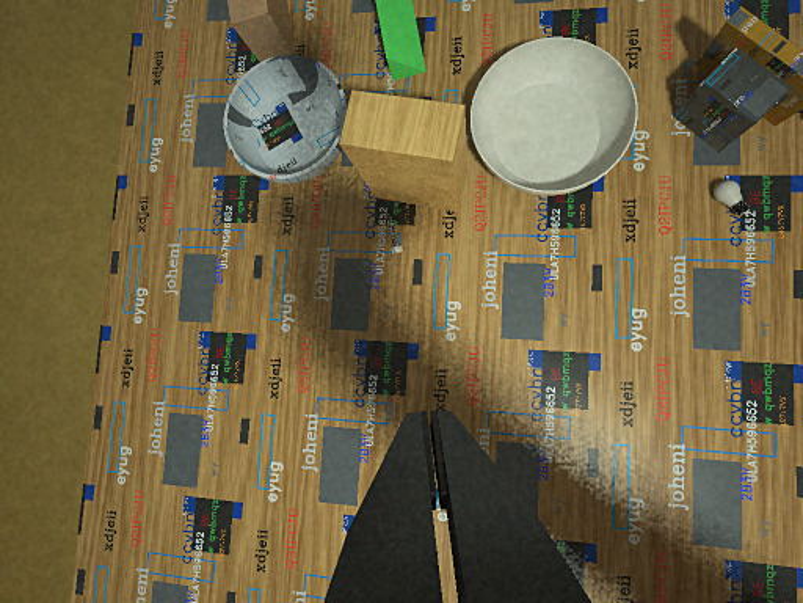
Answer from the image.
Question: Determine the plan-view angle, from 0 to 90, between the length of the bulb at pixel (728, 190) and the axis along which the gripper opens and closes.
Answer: 59 degrees.

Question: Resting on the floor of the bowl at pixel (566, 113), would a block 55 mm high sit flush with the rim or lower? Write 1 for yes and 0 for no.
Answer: 0

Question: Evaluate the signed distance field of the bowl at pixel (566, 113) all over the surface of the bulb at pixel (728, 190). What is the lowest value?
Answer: 93 mm.

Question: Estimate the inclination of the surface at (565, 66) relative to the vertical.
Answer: 37 degrees.

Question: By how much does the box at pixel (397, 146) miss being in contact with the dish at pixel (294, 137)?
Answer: 35 mm.

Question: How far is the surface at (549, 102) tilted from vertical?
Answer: 90 degrees.

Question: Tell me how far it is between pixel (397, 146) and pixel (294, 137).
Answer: 204 mm.

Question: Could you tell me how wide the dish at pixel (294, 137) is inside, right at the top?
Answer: 122 mm.

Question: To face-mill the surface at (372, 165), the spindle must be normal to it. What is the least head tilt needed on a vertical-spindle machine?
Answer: 90 degrees.

